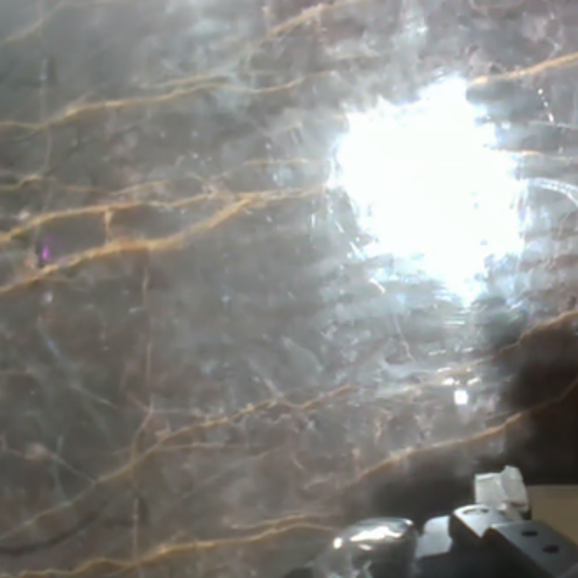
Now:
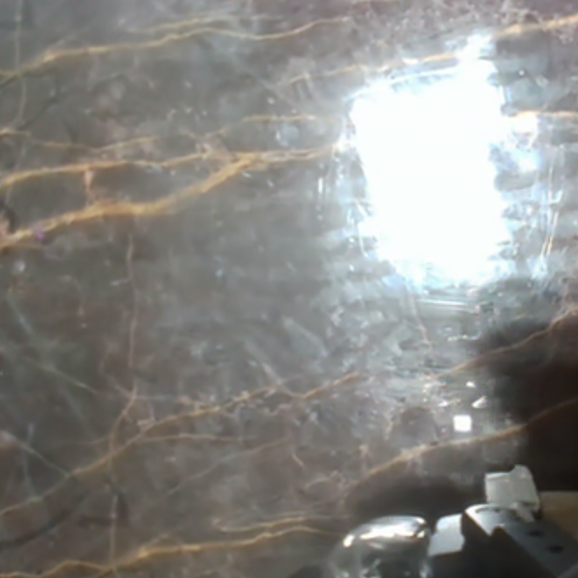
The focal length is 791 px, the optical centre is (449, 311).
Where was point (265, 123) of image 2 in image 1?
[263, 166]
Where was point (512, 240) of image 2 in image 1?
[483, 265]
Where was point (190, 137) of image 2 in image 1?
[196, 180]
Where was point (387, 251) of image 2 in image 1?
[374, 276]
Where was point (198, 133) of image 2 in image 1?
[204, 176]
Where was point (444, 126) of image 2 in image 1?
[421, 166]
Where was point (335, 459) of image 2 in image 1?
[331, 462]
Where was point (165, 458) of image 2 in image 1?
[180, 464]
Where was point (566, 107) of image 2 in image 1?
[528, 147]
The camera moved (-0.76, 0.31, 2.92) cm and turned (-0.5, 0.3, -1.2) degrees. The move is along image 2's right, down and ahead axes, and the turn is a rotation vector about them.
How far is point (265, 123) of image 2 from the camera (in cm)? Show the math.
Same point in image 1: (263, 166)
Lens distortion: small
Without the rotation = (263, 166) rotated by (0.5, -0.3, 1.2) degrees = (261, 155)
Parallax in y = 155 - 123 = 32 px
Pixels from centre = 155 - 311 = -156 px
Depth = (focal length × move down - pixels from centre × move ahead) / parallax = (791 × 0.31 - (-156) × 2.92) / 32 = (245.21 - (-455.52)) / 32 = 700.73 / 32 = 21.9 cm
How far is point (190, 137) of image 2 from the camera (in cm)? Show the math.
Same point in image 1: (196, 180)
Lens distortion: small
Without the rotation = (196, 180) rotated by (0.5, -0.3, 1.2) degrees = (194, 167)
Parallax in y = 167 - 137 = 30 px
Pixels from centre = 167 - 311 = -144 px
Depth = (focal length × move down - pixels from centre × move ahead) / parallax = (791 × 0.31 - (-144) × 2.92) / 30 = (245.21 - (-420.48)) / 30 = 665.69 / 30 = 22.2 cm
